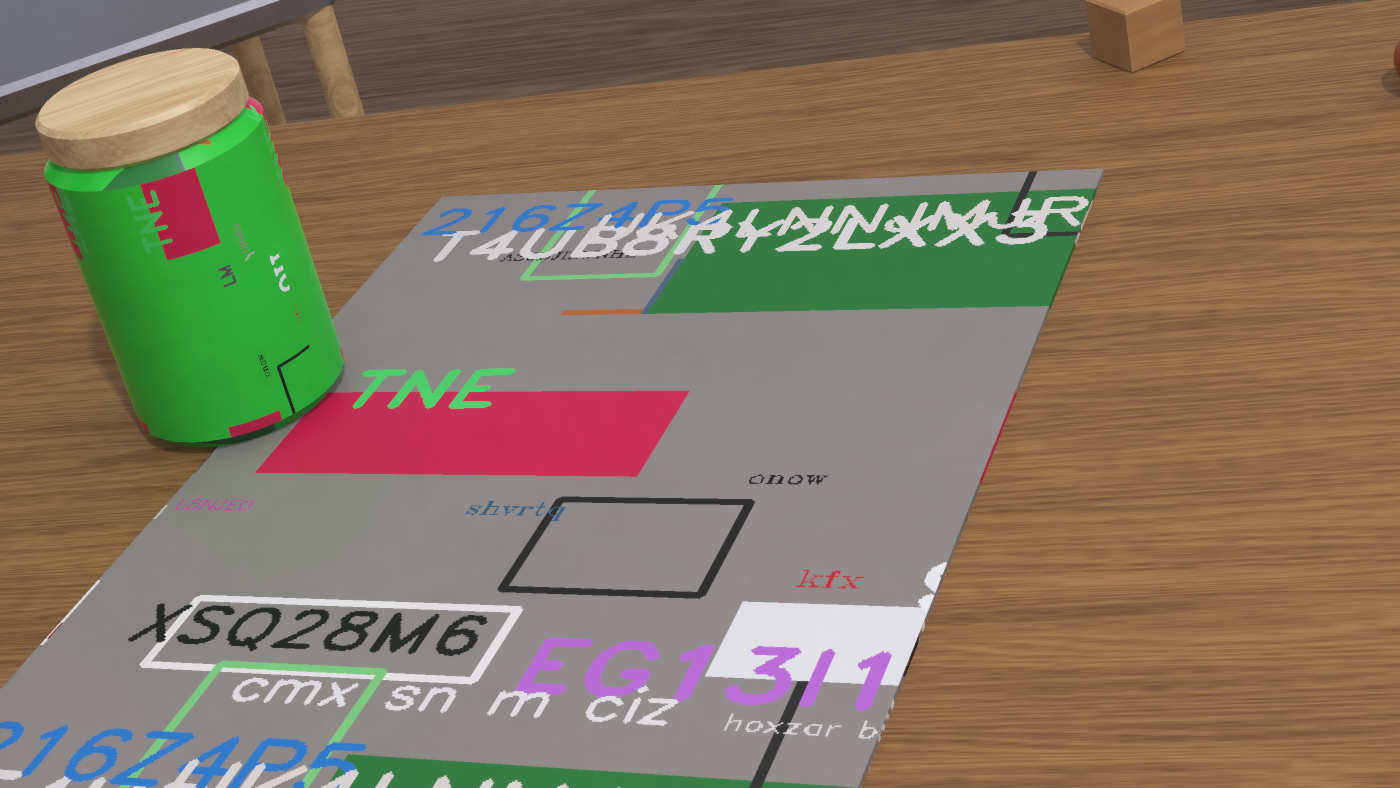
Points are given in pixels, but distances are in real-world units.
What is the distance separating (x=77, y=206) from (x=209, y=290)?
2.08 inches

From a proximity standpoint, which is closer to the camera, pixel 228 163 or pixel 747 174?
pixel 228 163

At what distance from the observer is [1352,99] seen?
87.6 centimetres

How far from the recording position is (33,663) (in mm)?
716

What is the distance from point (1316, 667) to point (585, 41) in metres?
2.41

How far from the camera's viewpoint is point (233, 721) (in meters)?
0.67

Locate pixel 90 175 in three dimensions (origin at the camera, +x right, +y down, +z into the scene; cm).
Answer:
(-20.8, -7.5, 76.5)

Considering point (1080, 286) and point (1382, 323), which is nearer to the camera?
point (1382, 323)

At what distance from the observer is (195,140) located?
76.4cm

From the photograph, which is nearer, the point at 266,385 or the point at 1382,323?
the point at 1382,323

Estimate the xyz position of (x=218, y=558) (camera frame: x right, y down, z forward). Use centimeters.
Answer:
(-16.1, 5.5, 74.9)

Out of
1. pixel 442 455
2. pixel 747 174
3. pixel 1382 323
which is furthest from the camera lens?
pixel 747 174

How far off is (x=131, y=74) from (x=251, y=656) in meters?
0.23

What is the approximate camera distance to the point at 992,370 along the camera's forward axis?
0.75 meters

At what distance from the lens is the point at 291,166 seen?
104.8cm

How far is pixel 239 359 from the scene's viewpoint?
79.6 centimetres

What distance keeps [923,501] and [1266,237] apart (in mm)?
190

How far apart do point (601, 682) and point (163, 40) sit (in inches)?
50.17

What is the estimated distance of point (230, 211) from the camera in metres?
0.78

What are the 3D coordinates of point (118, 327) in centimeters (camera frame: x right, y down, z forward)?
(-20.7, -2.4, 79.6)

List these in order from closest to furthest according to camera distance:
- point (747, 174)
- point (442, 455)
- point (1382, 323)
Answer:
point (1382, 323)
point (442, 455)
point (747, 174)

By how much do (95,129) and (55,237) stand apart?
0.957ft

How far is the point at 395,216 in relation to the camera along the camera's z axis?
3.187 feet
